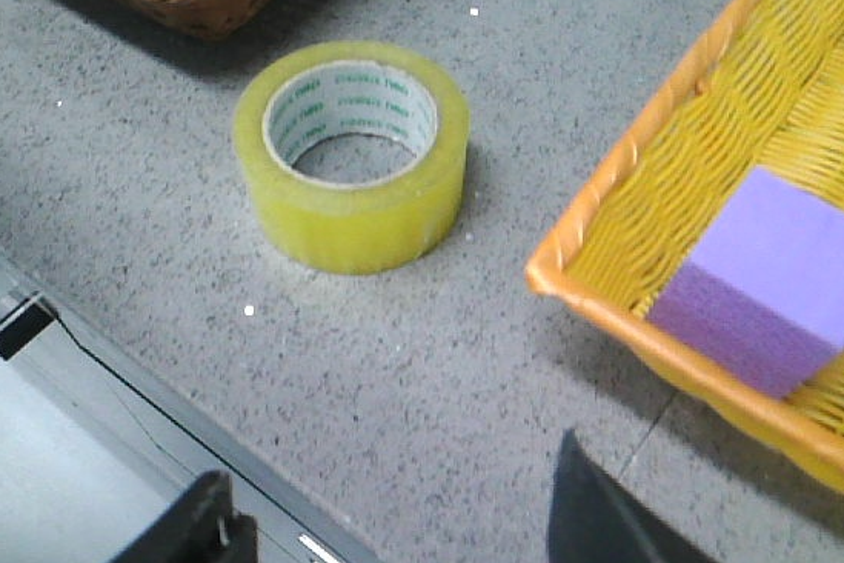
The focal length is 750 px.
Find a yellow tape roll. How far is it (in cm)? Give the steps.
Pixel: (337, 88)
Endpoints: (351, 42), (351, 273)
Size in the image = 273 - 42 = 231 px
True size ≈ 11.7 cm
Depth = focal length · true size / size in the image = 750 · 11.7 / 231 = 38.0 cm
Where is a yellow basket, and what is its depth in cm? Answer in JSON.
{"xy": [775, 88], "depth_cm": 38.8}
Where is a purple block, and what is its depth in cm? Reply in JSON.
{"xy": [772, 293], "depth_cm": 26.9}
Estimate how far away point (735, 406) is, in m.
0.256
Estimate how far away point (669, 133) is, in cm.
33.3
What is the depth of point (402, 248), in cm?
35.8
